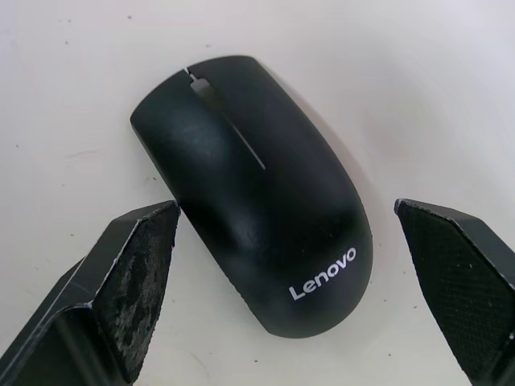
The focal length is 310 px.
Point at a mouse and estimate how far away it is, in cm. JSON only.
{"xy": [263, 189], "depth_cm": 9.9}
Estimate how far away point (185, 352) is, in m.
0.10
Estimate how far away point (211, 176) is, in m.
0.10
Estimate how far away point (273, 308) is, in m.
0.10
